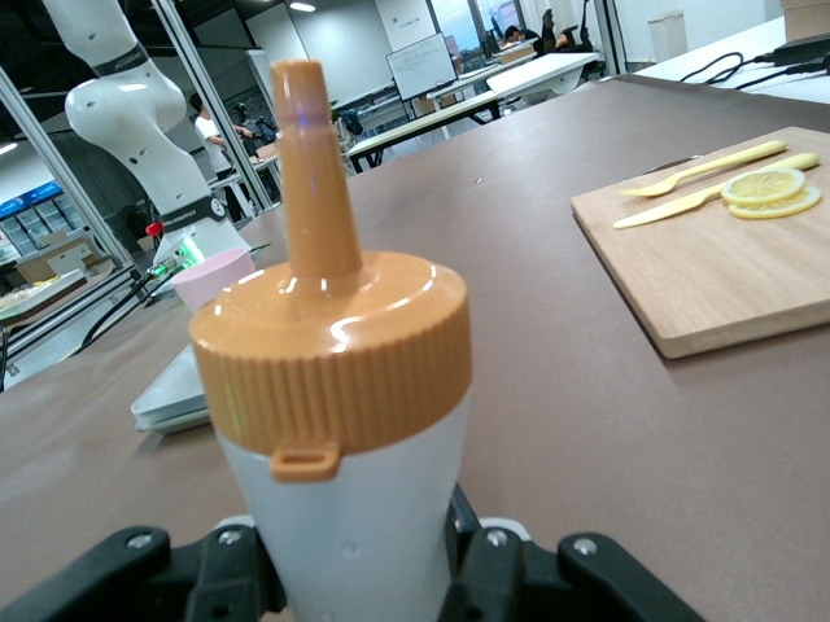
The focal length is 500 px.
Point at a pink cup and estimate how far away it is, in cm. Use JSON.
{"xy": [213, 279], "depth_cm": 43.5}
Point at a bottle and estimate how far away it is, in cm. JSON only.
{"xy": [344, 518], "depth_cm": 8.6}
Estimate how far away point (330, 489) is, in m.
0.08
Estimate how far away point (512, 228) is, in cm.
61.5
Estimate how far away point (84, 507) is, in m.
0.40
